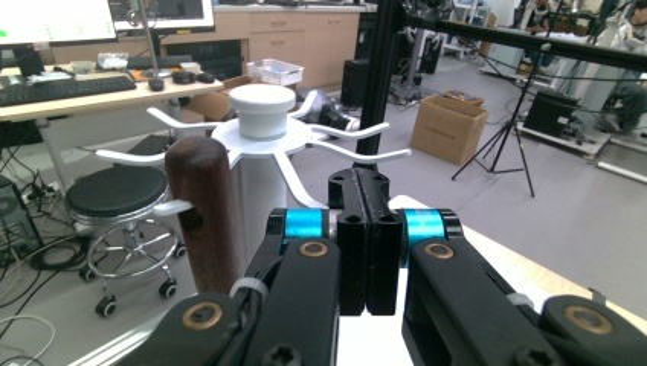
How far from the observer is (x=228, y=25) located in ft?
7.883

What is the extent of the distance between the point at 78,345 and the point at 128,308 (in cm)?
17.4

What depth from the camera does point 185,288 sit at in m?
1.316

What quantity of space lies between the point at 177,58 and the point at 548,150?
9.258 feet

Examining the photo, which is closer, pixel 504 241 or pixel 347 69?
pixel 504 241

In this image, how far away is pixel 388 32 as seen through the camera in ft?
4.109

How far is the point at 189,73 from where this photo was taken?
1460 mm

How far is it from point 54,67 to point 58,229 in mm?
734

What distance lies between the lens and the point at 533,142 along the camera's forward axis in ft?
9.242

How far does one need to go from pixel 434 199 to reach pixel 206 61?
1.881m

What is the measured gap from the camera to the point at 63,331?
112.7cm

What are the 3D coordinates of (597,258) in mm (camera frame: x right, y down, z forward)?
(1374, 387, 1637)

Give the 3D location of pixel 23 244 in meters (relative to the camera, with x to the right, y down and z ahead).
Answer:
(-1.249, 0.266, 1.370)

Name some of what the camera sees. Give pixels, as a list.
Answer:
- dark wooden handle (202, 218)

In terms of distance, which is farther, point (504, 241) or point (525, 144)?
point (525, 144)

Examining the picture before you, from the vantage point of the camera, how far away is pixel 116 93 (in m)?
1.308

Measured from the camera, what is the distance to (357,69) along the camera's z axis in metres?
2.942

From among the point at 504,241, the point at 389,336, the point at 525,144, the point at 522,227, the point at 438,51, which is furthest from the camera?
the point at 438,51
